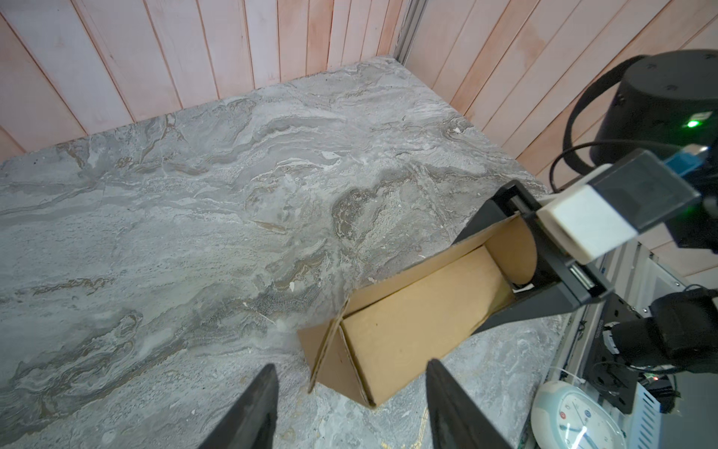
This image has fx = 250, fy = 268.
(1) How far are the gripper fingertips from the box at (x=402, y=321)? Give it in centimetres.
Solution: about 7.1 cm
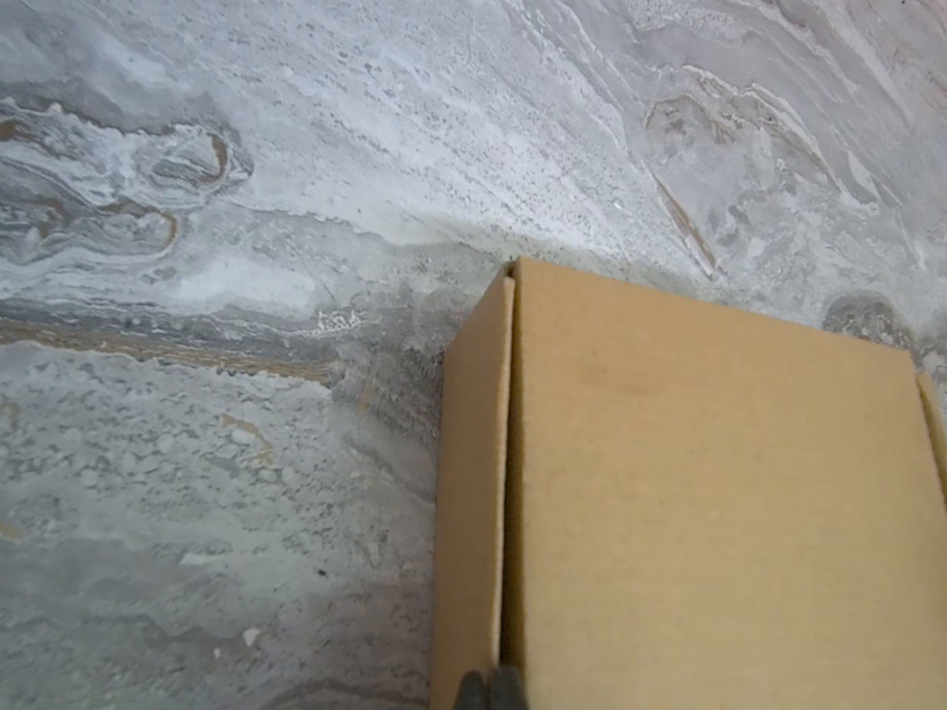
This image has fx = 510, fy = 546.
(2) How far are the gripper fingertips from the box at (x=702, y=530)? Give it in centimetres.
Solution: about 5.7 cm
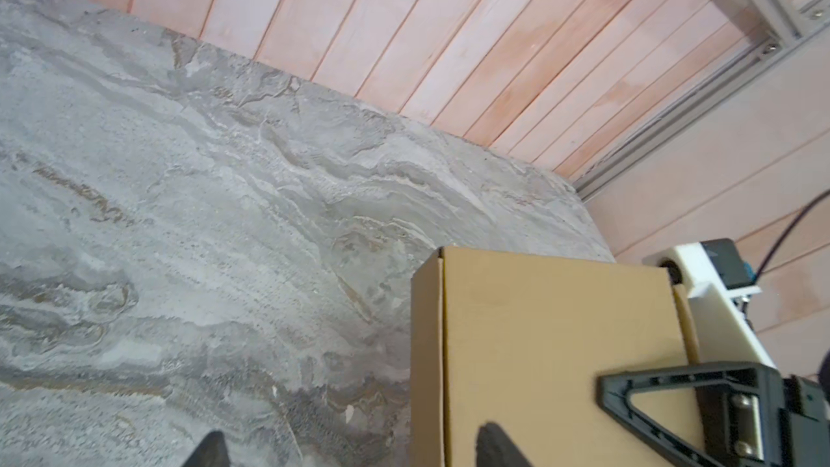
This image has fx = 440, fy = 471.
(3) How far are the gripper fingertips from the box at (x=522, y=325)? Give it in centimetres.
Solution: about 16.4 cm
